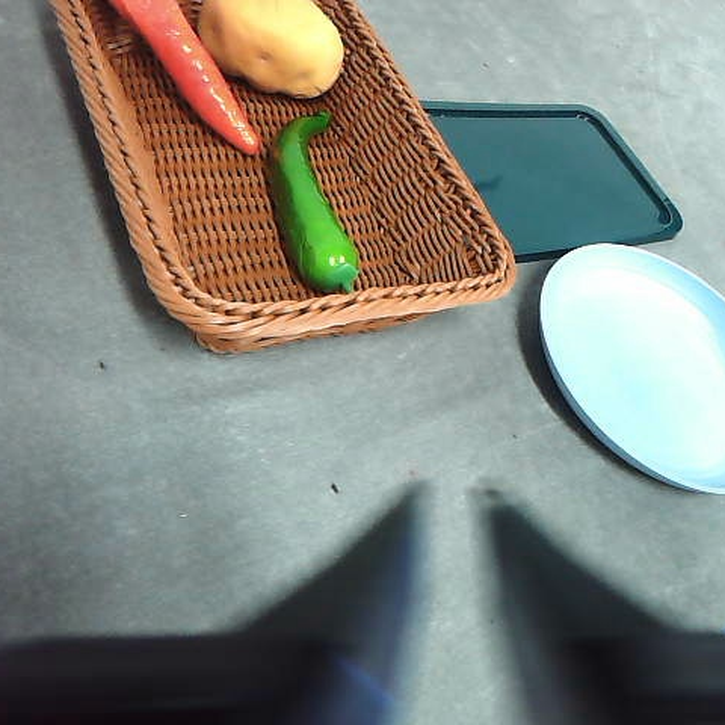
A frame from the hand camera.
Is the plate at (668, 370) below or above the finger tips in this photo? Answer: above
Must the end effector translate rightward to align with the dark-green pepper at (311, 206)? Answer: no
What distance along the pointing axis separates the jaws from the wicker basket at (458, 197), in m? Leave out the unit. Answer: 0.300
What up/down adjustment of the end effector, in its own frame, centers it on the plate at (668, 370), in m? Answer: 0.102 down
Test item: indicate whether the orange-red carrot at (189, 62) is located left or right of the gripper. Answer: left
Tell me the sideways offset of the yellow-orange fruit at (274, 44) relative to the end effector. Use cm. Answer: 10.9 left
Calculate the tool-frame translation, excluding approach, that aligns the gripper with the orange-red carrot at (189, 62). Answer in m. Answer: 0.148 left; 0.094 up
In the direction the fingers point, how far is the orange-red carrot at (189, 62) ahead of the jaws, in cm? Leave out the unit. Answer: 30.5
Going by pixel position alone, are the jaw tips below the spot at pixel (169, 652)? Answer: no
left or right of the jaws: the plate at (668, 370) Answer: right
